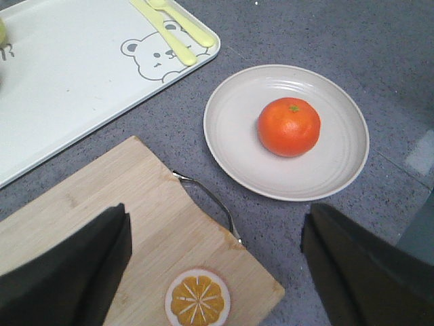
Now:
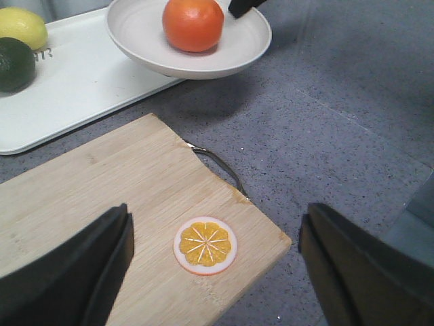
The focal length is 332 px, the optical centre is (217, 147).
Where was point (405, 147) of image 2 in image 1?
[403, 164]
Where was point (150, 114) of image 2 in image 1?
[133, 137]
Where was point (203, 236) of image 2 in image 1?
[195, 293]
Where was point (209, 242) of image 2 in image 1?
[201, 300]
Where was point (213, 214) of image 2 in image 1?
[204, 265]
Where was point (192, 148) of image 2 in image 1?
[181, 179]
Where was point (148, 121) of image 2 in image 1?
[131, 146]
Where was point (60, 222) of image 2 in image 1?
hidden
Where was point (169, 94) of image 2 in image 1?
[152, 103]
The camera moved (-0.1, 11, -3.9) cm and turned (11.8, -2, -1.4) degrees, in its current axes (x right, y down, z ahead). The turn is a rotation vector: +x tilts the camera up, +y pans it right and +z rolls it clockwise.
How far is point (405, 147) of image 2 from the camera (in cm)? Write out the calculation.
Same point in image 1: (403, 164)
Lens distortion: small
With the camera's turn undone = (403, 164) rotated by (-11.8, 2, 1.4) degrees = (424, 240)
Shift in y = 240 - 147 = 93 px
Pixels from centre = 240 - 147 = 93 px
Depth = (focal length * move down - pixels from centre * move ahead) / shift = (332 * 11 - 93 * (-3.9)) / 93 = (3652 - (-362.7)) / 93 = 4014.7 / 93 = 43.2 cm
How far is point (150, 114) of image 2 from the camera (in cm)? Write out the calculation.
Same point in image 1: (133, 137)
Lens distortion: small
With the camera's turn undone = (133, 137) rotated by (-11.8, 2, 1.4) degrees = (144, 204)
Shift in y = 204 - 114 = 90 px
Pixels from centre = 204 - 147 = 57 px
Depth = (focal length * move down - pixels from centre * move ahead) / shift = (332 * 11 - 57 * (-3.9)) / 90 = (3652 - (-222.3)) / 90 = 3874.3 / 90 = 43.0 cm
